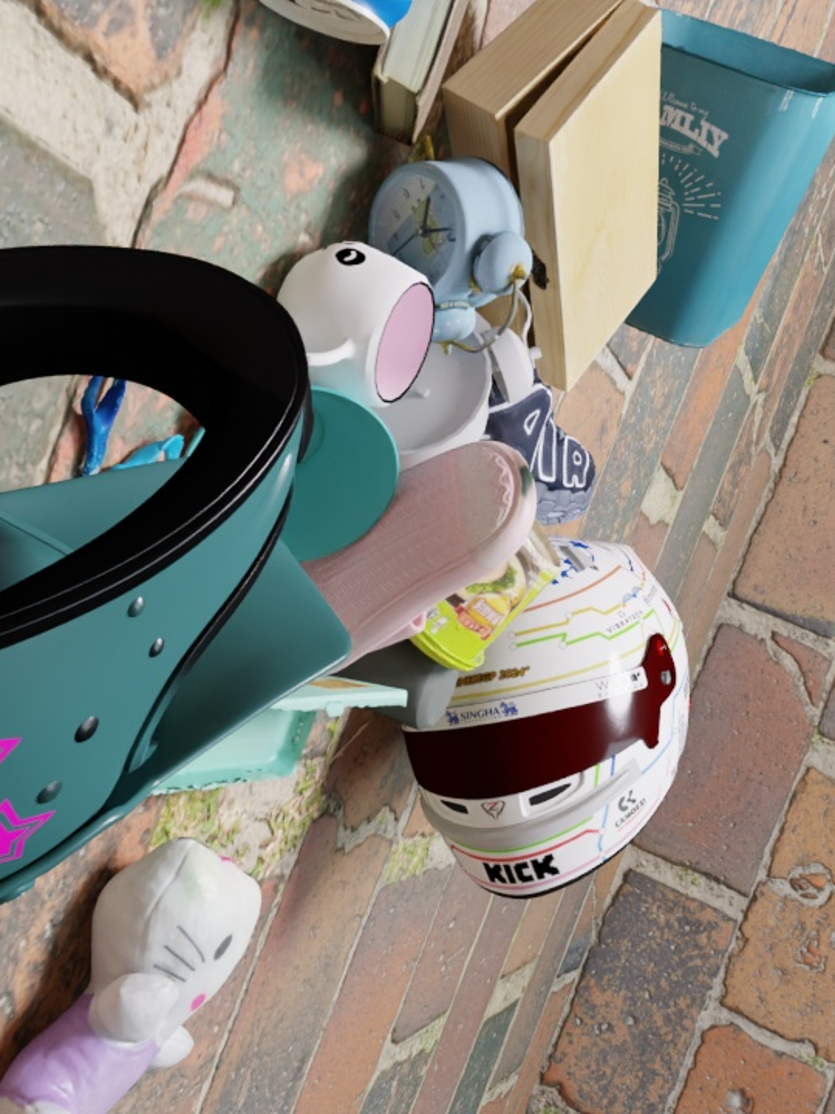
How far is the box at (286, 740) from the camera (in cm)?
85.3
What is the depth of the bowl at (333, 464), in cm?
79.8
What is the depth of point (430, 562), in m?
0.809
